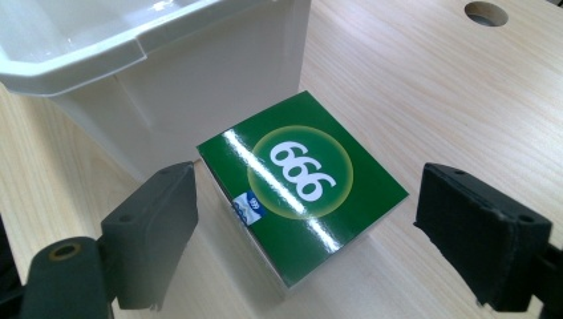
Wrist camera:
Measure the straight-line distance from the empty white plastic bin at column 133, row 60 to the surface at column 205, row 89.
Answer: About 54 millimeters.
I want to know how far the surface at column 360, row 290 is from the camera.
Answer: About 187 millimeters.
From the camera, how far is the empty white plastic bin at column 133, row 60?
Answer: About 125 millimeters.
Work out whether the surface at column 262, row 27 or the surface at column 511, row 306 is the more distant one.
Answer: The surface at column 262, row 27.
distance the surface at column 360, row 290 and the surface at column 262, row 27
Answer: About 175 millimeters.
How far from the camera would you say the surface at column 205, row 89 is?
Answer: About 176 millimeters.
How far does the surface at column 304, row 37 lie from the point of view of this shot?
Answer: About 198 millimeters.
